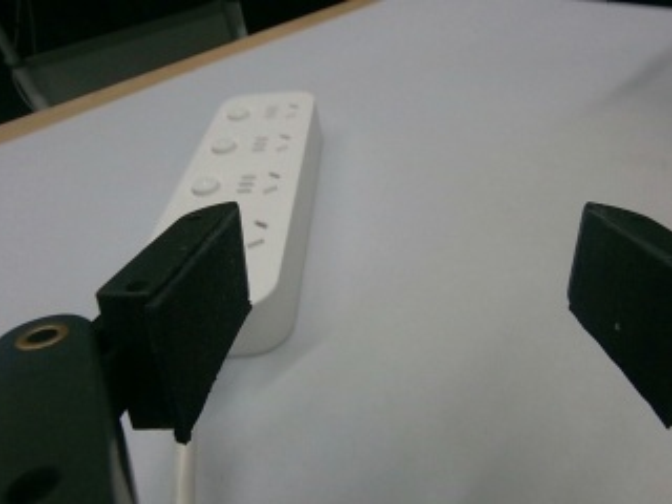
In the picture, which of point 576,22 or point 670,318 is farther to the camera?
point 576,22

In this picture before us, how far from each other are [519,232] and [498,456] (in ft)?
0.414

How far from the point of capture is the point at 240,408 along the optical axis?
186mm

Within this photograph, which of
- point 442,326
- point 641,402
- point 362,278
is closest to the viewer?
point 641,402

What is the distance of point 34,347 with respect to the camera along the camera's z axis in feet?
0.232

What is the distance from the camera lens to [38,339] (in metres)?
0.075

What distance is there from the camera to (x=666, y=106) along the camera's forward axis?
32.1 centimetres

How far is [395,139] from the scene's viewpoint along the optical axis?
0.333m

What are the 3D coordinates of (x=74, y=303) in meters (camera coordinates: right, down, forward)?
(-0.133, 0.026, 0.245)

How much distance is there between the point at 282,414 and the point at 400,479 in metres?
0.052

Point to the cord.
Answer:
[185, 475]

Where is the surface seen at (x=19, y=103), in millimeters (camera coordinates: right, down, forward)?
(-1016, -480, 1568)

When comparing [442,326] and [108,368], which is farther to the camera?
[442,326]

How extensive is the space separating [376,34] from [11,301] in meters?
0.443

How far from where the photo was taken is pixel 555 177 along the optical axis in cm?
27.3

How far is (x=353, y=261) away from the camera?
241mm

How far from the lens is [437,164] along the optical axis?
30.0cm

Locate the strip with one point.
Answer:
[248,211]

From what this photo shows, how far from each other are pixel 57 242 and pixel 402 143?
230mm
